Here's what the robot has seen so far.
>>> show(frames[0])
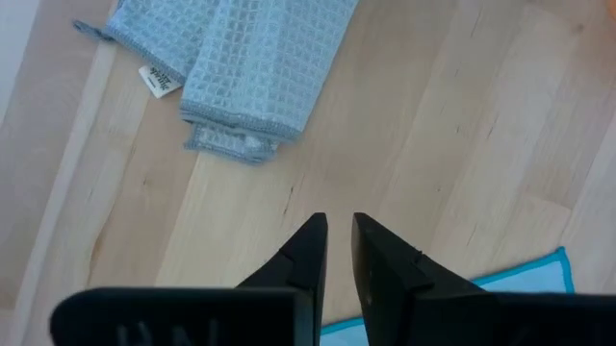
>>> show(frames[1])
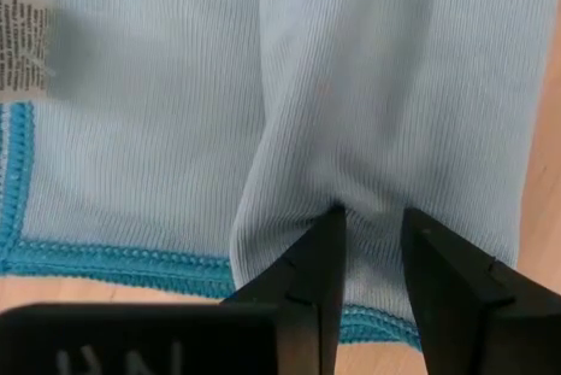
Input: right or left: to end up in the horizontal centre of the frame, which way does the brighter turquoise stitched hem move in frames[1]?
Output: right
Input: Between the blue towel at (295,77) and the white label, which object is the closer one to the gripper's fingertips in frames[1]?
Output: blue towel
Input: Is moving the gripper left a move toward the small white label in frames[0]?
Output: yes
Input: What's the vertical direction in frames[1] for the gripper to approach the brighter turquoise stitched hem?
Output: down
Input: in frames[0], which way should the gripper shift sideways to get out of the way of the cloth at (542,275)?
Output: left
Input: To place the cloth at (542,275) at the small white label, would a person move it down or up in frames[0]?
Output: up
